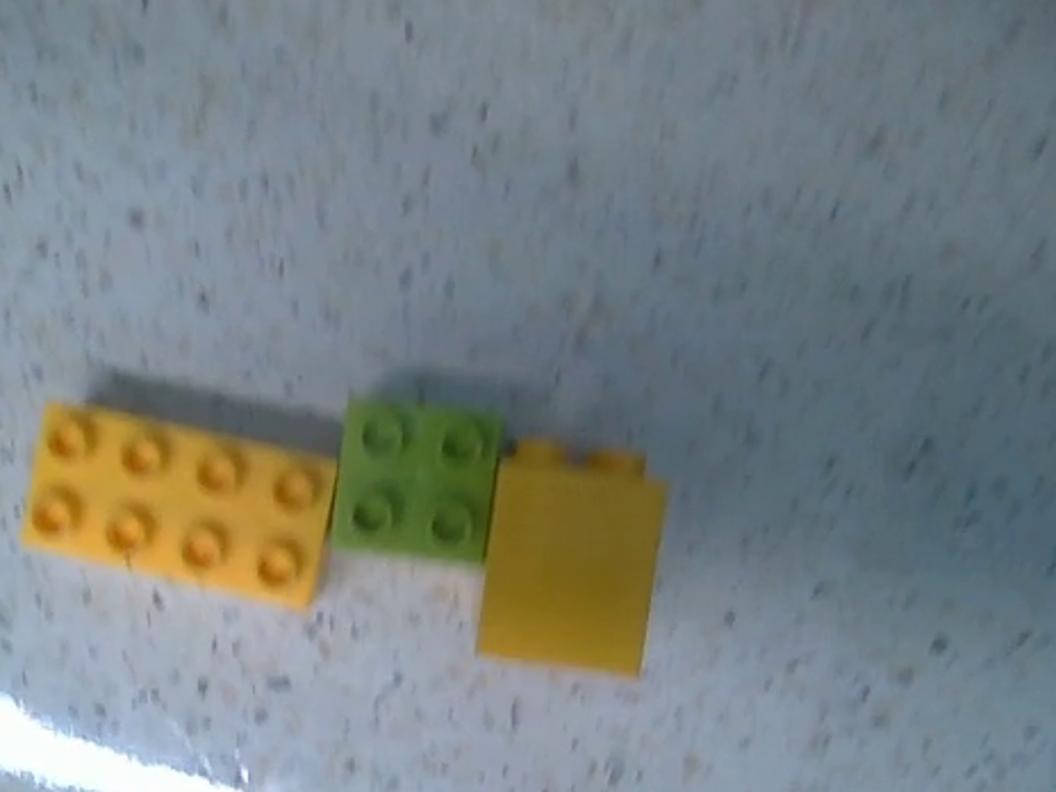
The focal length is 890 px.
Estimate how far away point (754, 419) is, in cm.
19.6
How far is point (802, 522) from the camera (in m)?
0.20
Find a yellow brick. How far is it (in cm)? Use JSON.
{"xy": [139, 495], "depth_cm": 18.5}
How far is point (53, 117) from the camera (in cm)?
20.0
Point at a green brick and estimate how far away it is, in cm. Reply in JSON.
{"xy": [419, 465], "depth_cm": 18.1}
